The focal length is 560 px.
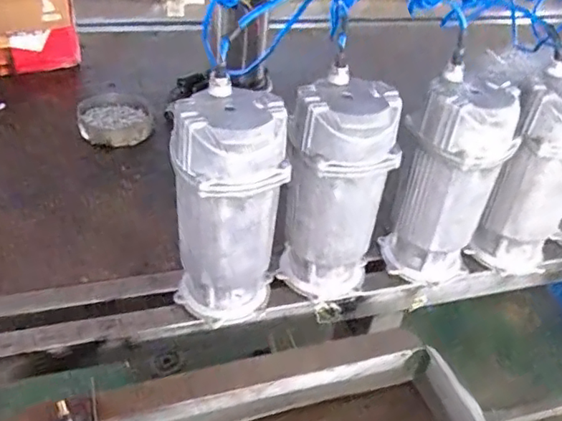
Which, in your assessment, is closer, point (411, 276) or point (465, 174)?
point (465, 174)

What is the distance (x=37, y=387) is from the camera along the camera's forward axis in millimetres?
713

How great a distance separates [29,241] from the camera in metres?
0.88

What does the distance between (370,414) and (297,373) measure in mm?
160

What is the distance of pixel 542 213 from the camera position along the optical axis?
825 millimetres

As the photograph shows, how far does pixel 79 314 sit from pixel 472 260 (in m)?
0.61

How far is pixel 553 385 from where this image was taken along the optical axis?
188.5 centimetres

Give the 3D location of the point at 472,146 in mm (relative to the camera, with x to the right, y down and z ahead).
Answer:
(238, -80, 694)

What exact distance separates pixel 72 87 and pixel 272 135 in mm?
914

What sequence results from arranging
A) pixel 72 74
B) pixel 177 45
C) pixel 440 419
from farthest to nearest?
pixel 177 45, pixel 72 74, pixel 440 419

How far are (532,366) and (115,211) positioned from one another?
162.3cm

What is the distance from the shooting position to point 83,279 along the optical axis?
2.659 feet

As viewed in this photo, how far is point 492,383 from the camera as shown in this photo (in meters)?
1.97

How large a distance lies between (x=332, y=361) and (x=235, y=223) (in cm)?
24.0

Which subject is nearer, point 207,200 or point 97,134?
point 207,200

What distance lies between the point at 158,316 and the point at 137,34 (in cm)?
108.9

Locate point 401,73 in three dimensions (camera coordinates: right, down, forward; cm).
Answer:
(35.7, -40.8, 165.4)

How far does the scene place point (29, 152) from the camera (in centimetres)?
103.3

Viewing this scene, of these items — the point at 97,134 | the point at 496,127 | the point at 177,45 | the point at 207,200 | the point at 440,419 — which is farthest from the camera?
the point at 177,45

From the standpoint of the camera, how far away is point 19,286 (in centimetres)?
79.7

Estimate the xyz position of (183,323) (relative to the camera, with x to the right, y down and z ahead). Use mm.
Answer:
(-131, 154, 754)

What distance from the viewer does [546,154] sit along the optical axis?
744 mm

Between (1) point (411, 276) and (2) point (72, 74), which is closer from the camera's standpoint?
(1) point (411, 276)
